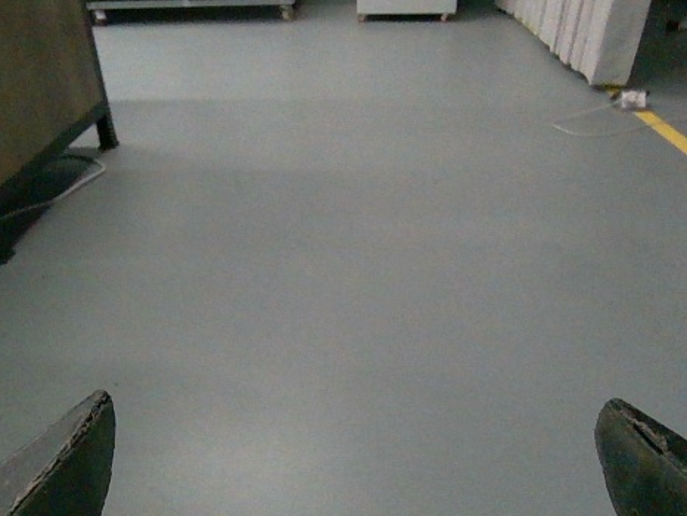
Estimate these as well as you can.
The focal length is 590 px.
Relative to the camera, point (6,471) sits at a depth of 7.1 centimetres.
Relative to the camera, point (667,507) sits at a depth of 8.3 centimetres.
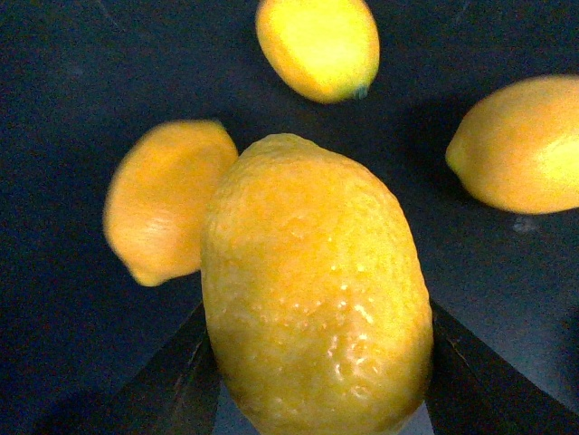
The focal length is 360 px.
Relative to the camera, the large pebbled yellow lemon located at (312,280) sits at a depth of 7.1 centimetres.
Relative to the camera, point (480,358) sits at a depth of 7.2 centimetres.
